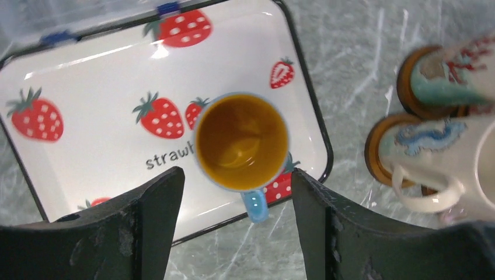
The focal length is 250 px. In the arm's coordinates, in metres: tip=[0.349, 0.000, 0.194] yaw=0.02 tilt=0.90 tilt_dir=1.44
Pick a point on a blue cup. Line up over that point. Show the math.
Blue cup: pixel (241, 143)
Where the gripper would land: (216, 155)
Gap right in the image: about 0.029 m
Gap up in the image: about 0.014 m
Image right, in the arm's axes = (cos(yaw), sin(yaw)) = (cos(0.02), sin(0.02)) = (1.000, 0.020)
Image up, in the arm's axes = (-sin(yaw), cos(yaw)) = (-0.020, 1.000)
Move = gap right * image right + gap up * image up = 0.029 * (1.000, 0.020) + 0.014 * (-0.020, 1.000) = (0.029, 0.015) m
Target = tip + move = (0.349, 0.000) + (0.029, 0.015) = (0.378, 0.015) m
Length of the move = sqrt(0.029^2 + 0.015^2) = 0.033 m
Lined up to begin with (within 0.02 m)? 0.033 >= 0.02, so no
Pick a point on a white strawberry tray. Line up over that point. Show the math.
White strawberry tray: pixel (88, 157)
Where the gripper would land: (216, 155)
Gap right in the image: about -0.153 m
Gap up in the image: about -0.005 m
Image right, in the arm's axes = (cos(yaw), sin(yaw)) = (cos(0.02), sin(0.02)) = (1.000, 0.020)
Image up, in the arm's axes = (-sin(yaw), cos(yaw)) = (-0.020, 1.000)
Move = gap right * image right + gap up * image up = -0.153 * (1.000, 0.020) + (-0.005) * (-0.020, 1.000) = (-0.153, -0.008) m
Target = tip + move = (0.349, 0.000) + (-0.153, -0.008) = (0.196, -0.008) m
Length of the move = sqrt((-0.153)^2 + (-0.008)^2) = 0.153 m
Lined up to begin with (within 0.02 m)? 0.153 >= 0.02, so no
